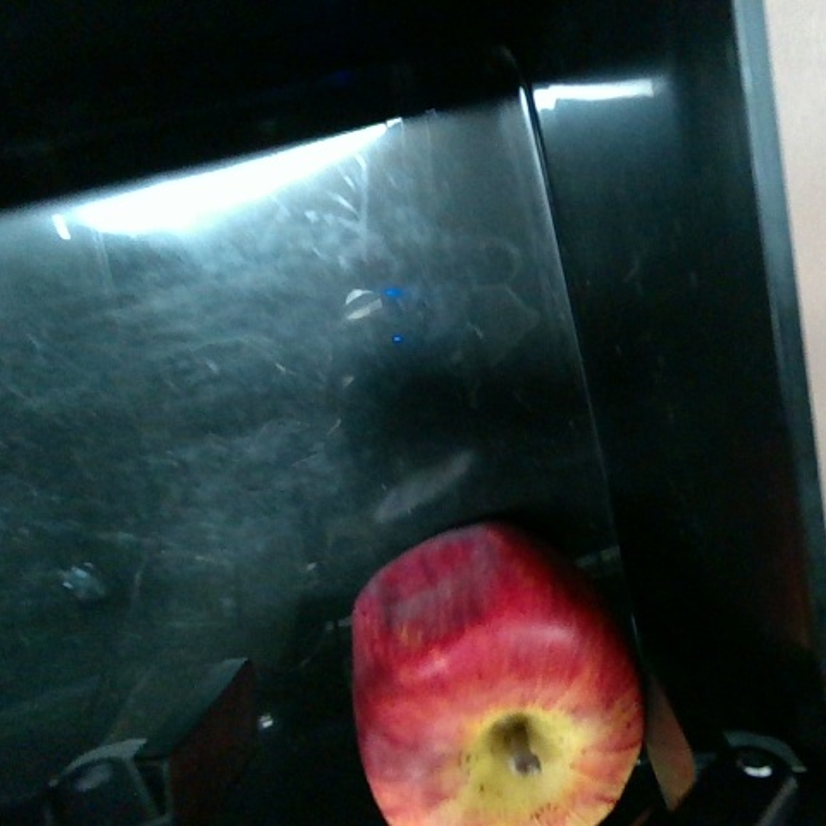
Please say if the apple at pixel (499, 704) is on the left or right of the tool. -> From what I can see, right.
